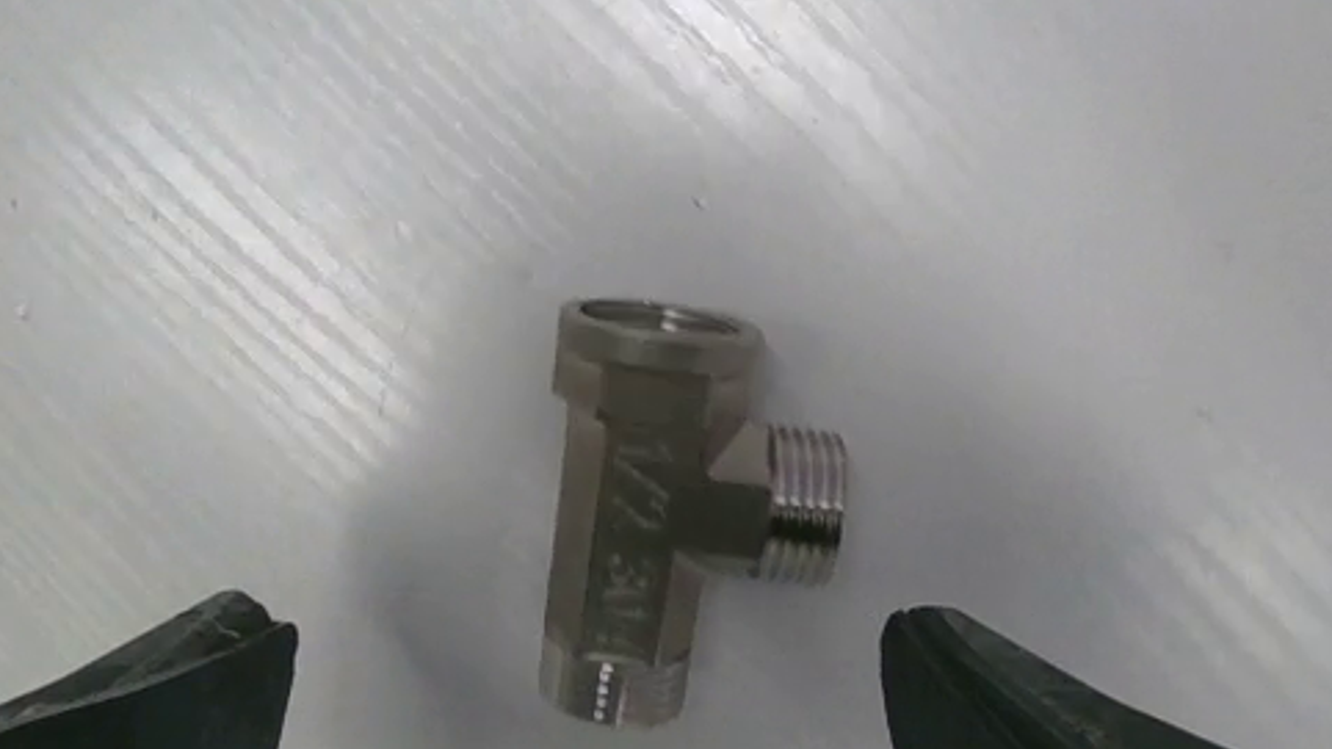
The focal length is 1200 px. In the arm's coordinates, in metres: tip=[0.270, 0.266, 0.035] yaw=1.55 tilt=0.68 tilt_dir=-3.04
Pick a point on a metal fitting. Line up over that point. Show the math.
Metal fitting: pixel (703, 490)
Where the gripper would land: (584, 617)
Offset right in the image ≈ 0.015 m
Offset up in the image ≈ 0.017 m
Image right, in the arm's axes = (cos(yaw), sin(yaw)) = (cos(1.55), sin(1.55)) = (0.021, 1.000)
Image up, in the arm's axes = (-sin(yaw), cos(yaw)) = (-1.000, 0.021)
Move = offset right × image right + offset up × image up = 0.015 × (0.021, 1.000) + 0.017 × (-1.000, 0.021) = (-0.017, 0.015) m
Target = tip + move = (0.270, 0.266) + (-0.017, 0.015) = (0.253, 0.281) m
Distance to move = √((-0.017)² + 0.015²) = 0.023 m
Lined up before moving (within 0.02 m)? 0.023 ≥ 0.02, so no
